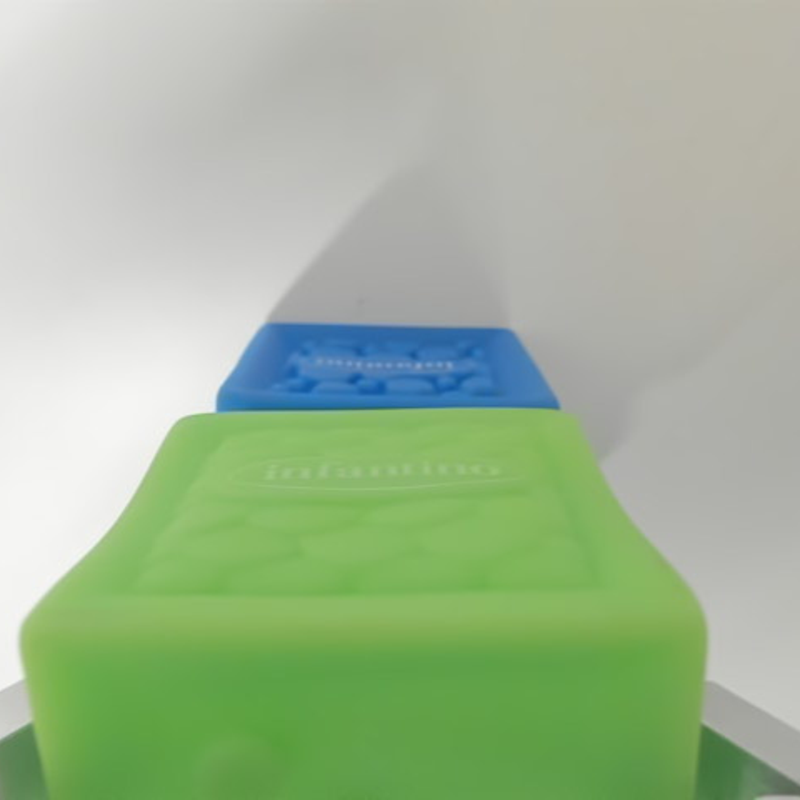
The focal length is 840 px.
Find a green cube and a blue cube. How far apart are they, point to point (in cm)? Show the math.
Green cube: pixel (265, 662), depth ≈ 7.0 cm
Blue cube: pixel (295, 367), depth ≈ 15.0 cm
Difference across the image ≈ 2.8 cm
Depth difference = 15.0 − 7.0 = 8.0 cm
Straight-line distance = √(difference across the image² + depth difference²) = √(2.8² + 8.0²) = 8.5 cm
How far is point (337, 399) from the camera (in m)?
0.132
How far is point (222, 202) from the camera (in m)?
0.172
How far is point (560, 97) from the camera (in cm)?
16.6
